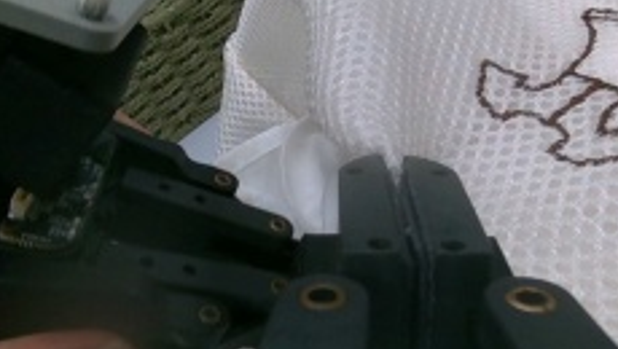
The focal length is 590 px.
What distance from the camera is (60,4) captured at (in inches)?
3.82

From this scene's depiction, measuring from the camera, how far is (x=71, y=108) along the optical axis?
0.375ft

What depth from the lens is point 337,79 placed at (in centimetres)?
13.3

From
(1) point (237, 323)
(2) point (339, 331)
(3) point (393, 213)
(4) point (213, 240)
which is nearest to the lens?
(2) point (339, 331)

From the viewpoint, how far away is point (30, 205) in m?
0.13

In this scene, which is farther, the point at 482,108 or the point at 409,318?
the point at 482,108

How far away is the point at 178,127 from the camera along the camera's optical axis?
0.36m

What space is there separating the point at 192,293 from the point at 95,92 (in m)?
0.05

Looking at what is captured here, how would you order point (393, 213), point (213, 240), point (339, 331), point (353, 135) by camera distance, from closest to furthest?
1. point (339, 331)
2. point (393, 213)
3. point (353, 135)
4. point (213, 240)

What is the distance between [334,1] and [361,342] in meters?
0.11

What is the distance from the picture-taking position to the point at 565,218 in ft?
0.40

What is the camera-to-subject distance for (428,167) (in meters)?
0.10

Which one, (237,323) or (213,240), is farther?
(213,240)

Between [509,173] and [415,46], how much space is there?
4.3 cm

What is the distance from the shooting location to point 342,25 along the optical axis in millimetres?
145

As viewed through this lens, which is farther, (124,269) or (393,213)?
(124,269)

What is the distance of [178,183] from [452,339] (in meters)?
0.11

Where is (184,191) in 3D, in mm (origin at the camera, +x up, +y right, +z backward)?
(-5, -35, -167)

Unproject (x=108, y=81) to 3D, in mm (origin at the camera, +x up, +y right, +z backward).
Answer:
(18, -39, -117)

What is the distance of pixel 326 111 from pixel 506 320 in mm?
77

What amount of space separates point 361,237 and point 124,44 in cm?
6.6

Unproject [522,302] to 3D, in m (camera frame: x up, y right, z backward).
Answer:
(-0.016, 0.026, -0.070)

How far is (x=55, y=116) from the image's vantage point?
114 mm
